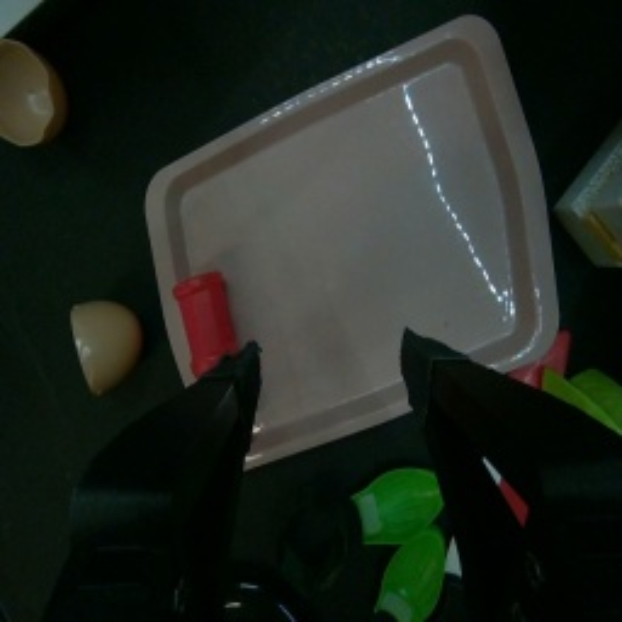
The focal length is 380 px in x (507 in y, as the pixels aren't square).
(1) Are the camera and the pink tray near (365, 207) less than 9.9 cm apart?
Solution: no
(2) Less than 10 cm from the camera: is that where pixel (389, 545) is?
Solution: no
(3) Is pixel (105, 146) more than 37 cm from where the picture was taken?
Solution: no
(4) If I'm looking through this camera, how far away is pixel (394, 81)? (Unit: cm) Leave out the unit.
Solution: 21.8
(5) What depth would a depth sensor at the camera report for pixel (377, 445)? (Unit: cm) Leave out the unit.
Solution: 22.8
